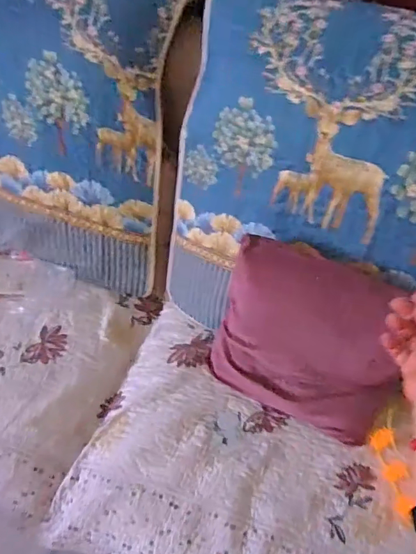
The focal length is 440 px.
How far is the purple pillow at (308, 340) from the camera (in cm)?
91.7
